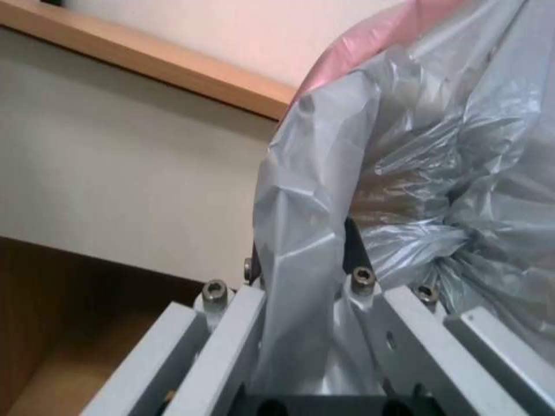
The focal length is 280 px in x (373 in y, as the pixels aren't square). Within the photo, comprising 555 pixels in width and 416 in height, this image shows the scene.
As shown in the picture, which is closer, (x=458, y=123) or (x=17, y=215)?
(x=458, y=123)

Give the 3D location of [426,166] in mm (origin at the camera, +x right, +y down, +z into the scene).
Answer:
(86, -18, 164)

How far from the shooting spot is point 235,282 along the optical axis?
295 mm

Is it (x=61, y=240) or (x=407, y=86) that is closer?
(x=407, y=86)

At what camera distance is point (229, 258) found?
289 millimetres

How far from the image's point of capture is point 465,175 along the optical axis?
0.563ft

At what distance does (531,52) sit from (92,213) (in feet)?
1.11

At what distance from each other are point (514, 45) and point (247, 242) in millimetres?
231

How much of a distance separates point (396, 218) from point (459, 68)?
0.07 meters

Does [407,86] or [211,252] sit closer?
[407,86]

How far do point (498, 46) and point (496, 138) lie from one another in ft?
0.13

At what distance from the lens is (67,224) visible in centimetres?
26.7

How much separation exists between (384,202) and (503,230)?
0.227 feet

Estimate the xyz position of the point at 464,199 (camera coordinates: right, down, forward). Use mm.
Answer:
(115, -4, 174)

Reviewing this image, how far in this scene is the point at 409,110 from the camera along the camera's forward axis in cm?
14.3

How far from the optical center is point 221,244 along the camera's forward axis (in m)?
0.28

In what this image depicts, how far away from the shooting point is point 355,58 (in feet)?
0.41

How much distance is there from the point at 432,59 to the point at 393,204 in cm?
6.4

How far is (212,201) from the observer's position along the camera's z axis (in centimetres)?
27.9

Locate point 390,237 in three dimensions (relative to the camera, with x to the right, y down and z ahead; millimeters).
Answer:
(68, 14, 172)

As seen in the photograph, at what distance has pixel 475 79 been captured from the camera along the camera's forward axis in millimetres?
149
